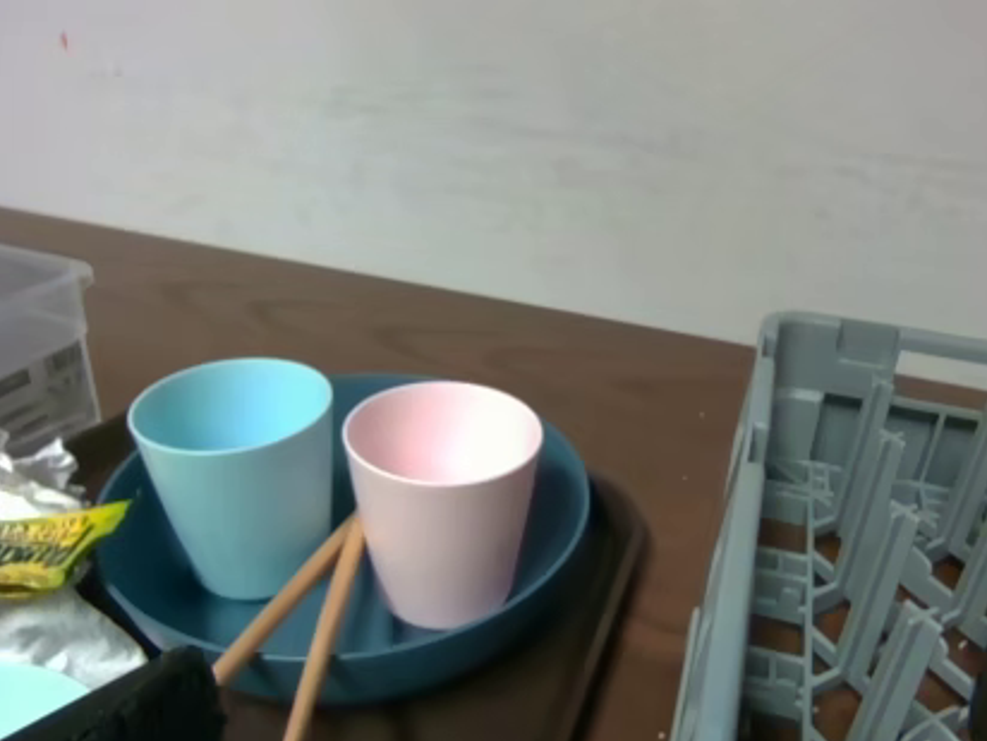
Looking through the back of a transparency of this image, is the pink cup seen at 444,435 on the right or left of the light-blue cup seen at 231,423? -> left
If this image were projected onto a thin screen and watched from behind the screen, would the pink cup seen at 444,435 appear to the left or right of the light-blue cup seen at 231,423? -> left
